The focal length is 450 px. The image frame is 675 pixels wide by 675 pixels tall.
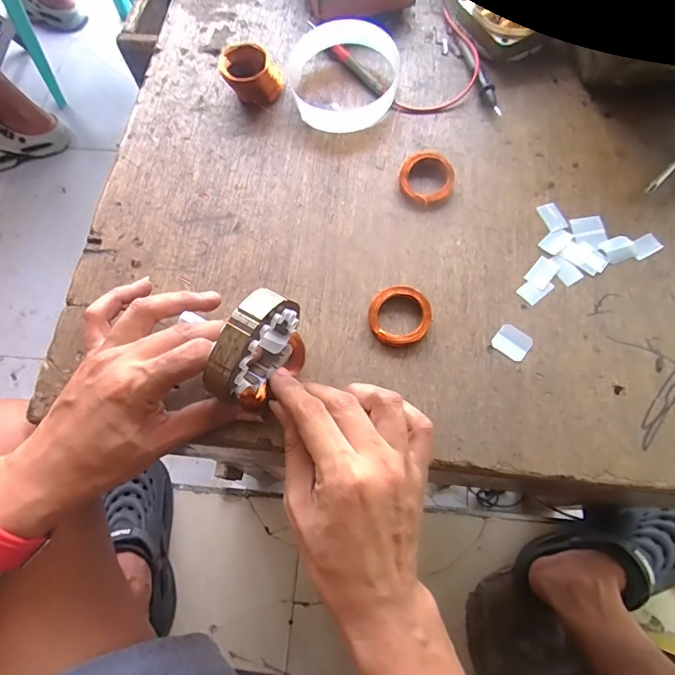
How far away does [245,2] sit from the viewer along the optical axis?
1.503 feet

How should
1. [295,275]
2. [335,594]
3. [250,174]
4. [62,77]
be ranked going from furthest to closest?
[62,77]
[250,174]
[295,275]
[335,594]

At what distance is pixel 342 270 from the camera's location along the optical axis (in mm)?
345

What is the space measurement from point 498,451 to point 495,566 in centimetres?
51.4

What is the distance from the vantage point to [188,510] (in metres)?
0.754

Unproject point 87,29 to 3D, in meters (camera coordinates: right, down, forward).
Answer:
(-0.794, -0.976, 1.425)

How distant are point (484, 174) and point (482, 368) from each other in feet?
0.556

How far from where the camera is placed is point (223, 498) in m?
0.758

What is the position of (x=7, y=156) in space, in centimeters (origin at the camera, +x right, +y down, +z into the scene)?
(-88.6, -48.7, 120.5)

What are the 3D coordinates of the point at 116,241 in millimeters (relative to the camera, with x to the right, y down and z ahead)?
(-178, -77, 362)

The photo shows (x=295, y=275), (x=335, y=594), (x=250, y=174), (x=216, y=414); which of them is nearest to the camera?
(x=335, y=594)

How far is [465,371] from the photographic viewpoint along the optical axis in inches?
12.31

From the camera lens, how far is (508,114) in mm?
393

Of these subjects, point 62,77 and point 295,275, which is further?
point 62,77

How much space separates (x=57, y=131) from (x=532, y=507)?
4.901ft

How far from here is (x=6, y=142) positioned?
3.870 feet

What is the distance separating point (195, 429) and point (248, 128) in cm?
27.1

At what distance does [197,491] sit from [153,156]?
57.3 centimetres

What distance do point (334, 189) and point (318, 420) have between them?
208mm

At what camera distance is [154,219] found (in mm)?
367

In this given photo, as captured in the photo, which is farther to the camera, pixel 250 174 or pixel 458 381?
pixel 250 174

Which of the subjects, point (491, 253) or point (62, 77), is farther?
point (62, 77)

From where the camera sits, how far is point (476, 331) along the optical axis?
32.3cm
